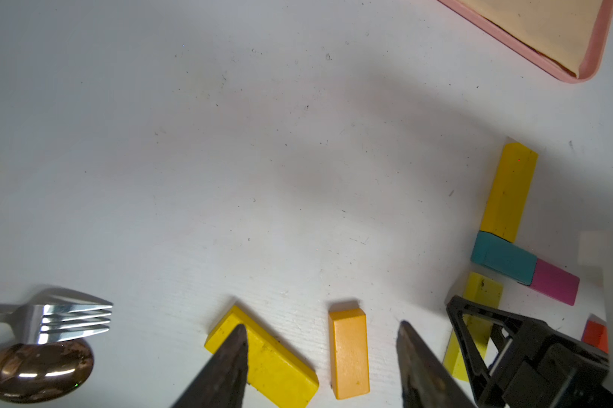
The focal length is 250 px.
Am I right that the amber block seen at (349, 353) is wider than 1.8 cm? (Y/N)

Y

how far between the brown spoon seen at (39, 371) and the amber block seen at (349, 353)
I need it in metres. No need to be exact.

0.21 m

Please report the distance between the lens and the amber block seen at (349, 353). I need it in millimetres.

204 mm

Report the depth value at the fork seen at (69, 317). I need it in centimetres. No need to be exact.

17 cm

